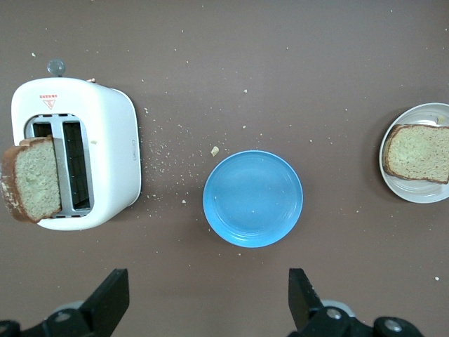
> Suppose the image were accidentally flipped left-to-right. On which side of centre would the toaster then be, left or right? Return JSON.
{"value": "right"}
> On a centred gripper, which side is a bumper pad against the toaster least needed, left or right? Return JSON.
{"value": "right"}
